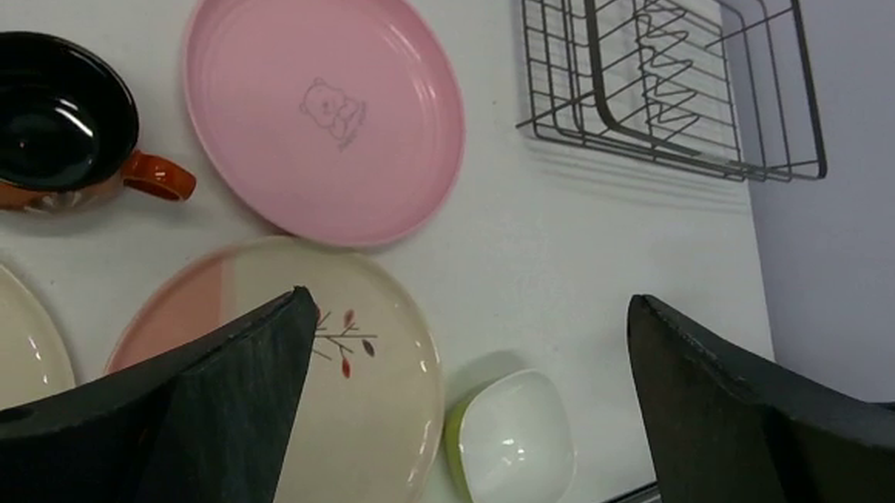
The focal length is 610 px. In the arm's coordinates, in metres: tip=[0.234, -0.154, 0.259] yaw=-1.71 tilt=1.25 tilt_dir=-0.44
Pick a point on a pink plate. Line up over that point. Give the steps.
Pink plate: at (324, 101)
Where the gripper would land: (184, 345)
Offset right in the picture ~ 0.066 m
Offset up in the picture ~ 0.168 m
Picture right, in the arm's axes = (cos(yaw), sin(yaw)) = (cos(-1.71), sin(-1.71)) = (-0.139, -0.990)
Picture up, in the arm's axes = (-sin(yaw), cos(yaw)) = (0.990, -0.139)
Move = offset right * picture right + offset up * picture up = 0.066 * (-0.139, -0.990) + 0.168 * (0.990, -0.139) = (0.157, -0.089) m
Target = tip + move = (0.234, -0.154) + (0.157, -0.089) = (0.391, -0.243) m
Distance to move = sqrt(0.157**2 + (-0.089)**2) = 0.180 m
Lined up already (within 0.02 m)? 0.180 >= 0.02, so no
